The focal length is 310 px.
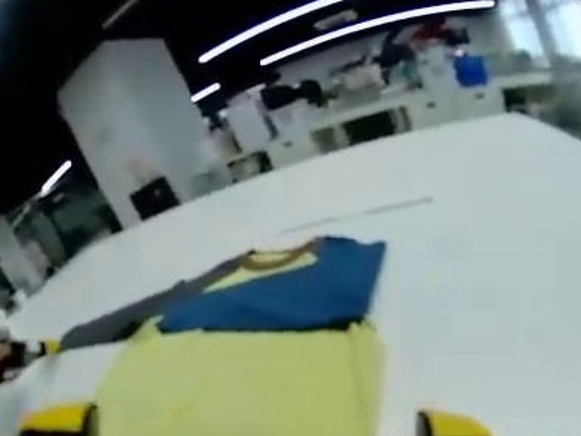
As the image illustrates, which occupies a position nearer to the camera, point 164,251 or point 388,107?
point 164,251

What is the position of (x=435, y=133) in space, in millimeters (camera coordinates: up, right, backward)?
(283, 469, -901)

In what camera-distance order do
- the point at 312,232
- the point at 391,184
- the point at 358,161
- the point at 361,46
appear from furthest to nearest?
the point at 361,46 → the point at 358,161 → the point at 391,184 → the point at 312,232

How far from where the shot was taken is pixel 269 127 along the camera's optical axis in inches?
102.22

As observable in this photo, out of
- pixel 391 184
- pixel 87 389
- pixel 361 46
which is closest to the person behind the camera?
pixel 87 389

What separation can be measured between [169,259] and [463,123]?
102.2 centimetres

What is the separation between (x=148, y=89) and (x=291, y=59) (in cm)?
397.4

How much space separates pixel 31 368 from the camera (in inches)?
17.05

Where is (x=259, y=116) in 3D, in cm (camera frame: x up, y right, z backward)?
(86.7, -24.0, -251.1)

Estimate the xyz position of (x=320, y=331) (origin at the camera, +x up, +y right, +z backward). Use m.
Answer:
(-0.112, 0.031, -0.294)

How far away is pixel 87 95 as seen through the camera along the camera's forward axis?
100.41 inches

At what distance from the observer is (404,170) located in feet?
2.20

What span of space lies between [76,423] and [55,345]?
1.934 ft

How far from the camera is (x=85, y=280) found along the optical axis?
36.71 inches

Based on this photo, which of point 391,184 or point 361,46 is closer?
point 391,184

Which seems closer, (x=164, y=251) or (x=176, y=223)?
(x=164, y=251)

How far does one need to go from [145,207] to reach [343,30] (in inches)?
208.14

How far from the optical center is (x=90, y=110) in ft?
8.58

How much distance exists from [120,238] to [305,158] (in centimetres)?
158.1

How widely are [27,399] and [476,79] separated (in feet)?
9.92

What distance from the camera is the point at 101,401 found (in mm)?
286

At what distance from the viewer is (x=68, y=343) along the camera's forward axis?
480mm

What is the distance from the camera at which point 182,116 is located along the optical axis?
3158 millimetres
